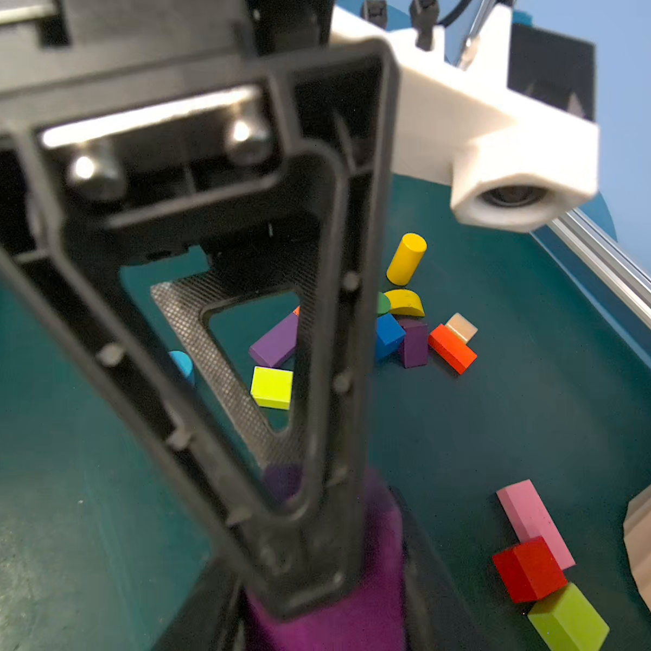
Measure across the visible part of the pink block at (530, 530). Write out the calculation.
Actual size ≈ 3.3 cm
Edge pixels: (517, 538), (552, 519)
Size in the image = √((552 - 517)² + (538 - 519)²) = 40 px
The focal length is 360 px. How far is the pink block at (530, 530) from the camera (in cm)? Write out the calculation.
Depth = focal length × actual size / size in the image = 360 × 3.3 / 40 = 29.7 cm
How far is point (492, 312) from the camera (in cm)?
47.8
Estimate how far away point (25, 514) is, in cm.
25.3
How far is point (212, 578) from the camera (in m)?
0.069
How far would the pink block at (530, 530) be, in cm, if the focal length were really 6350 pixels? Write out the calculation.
Depth = focal length × actual size / size in the image = 6350 × 3.3 / 40 = 523.9 cm
